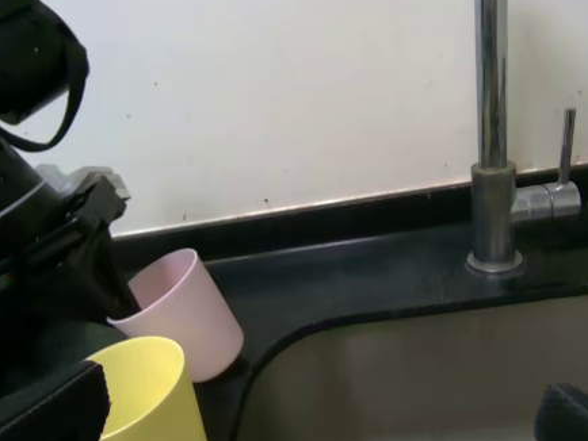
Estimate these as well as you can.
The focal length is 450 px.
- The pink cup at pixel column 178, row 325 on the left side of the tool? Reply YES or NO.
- YES
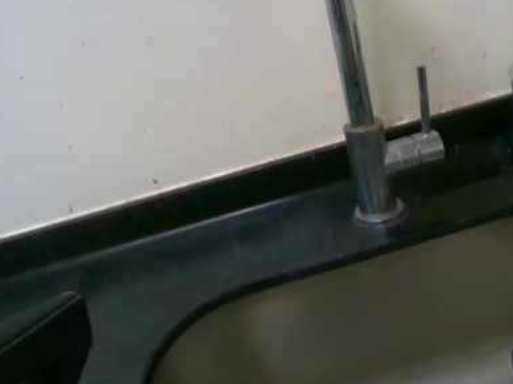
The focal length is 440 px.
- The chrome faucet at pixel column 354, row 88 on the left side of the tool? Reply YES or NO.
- NO
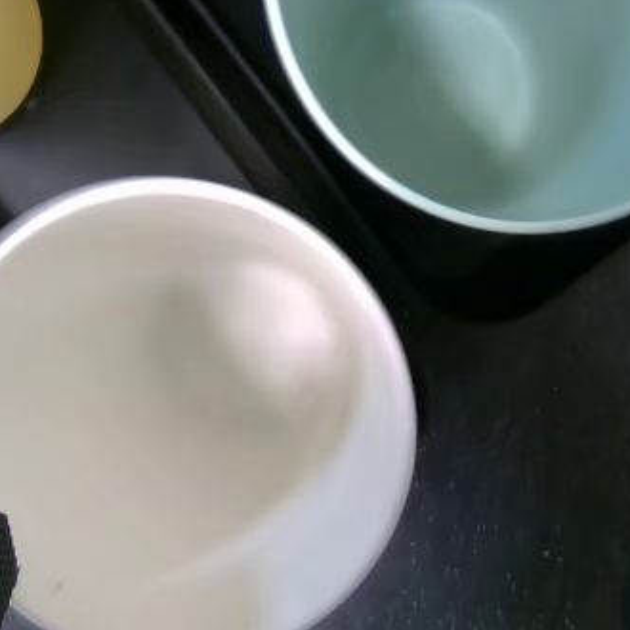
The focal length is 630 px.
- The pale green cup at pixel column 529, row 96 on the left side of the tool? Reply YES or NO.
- NO
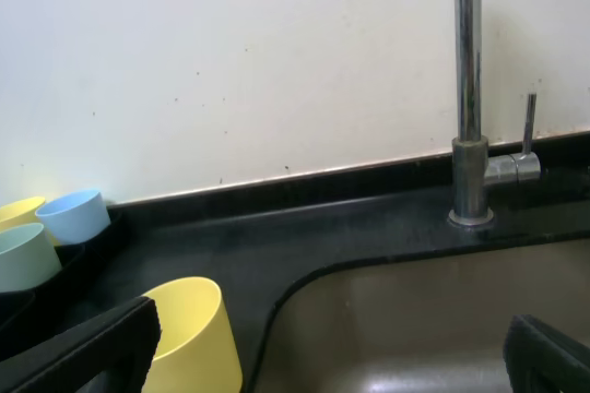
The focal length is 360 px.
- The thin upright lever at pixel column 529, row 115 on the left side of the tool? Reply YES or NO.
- NO
